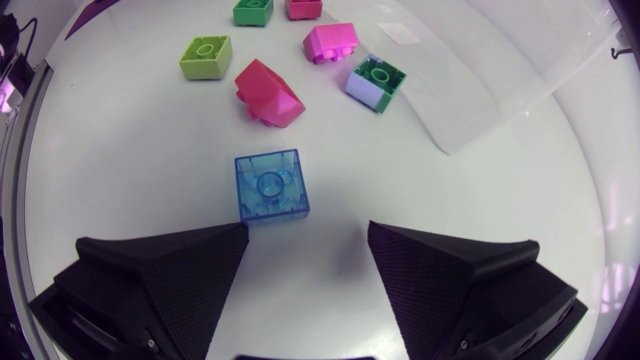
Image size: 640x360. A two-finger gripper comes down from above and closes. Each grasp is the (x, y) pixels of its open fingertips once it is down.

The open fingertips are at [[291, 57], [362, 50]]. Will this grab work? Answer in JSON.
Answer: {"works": true}

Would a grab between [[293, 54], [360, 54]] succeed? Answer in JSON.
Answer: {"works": true}

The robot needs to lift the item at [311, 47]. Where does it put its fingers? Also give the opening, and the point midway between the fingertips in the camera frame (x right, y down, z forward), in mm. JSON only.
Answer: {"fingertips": [[287, 66], [368, 49]], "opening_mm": 75, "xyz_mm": [16, -88, 162]}

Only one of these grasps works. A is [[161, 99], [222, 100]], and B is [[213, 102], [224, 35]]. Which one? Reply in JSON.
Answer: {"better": "B", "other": "misses"}

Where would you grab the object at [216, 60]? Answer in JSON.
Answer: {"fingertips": [[171, 72], [245, 69]]}

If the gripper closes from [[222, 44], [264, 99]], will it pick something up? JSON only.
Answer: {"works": false, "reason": "finger_hits_object"}

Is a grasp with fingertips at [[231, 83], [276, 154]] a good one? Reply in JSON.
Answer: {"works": true}

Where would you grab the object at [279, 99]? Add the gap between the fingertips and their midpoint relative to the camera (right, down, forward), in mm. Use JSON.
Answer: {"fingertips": [[229, 125], [307, 88]], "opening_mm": 57, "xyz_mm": [-26, -39, 137]}

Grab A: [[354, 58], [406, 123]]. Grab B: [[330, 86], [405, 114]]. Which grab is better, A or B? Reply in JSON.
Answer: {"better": "B", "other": "blocked"}

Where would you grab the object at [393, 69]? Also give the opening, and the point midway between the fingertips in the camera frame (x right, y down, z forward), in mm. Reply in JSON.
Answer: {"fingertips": [[326, 104], [408, 79]], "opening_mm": 81, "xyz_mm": [45, -57, 156]}

